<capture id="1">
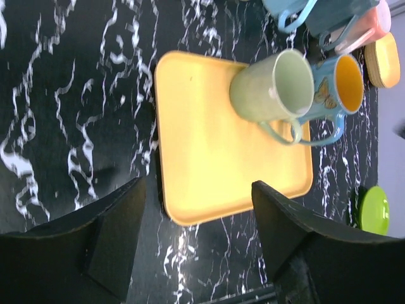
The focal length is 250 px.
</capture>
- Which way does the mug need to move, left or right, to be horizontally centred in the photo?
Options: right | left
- left
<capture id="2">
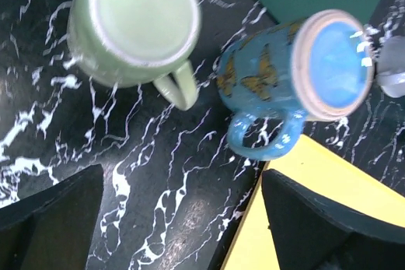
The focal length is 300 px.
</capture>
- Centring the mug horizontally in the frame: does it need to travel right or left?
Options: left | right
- right
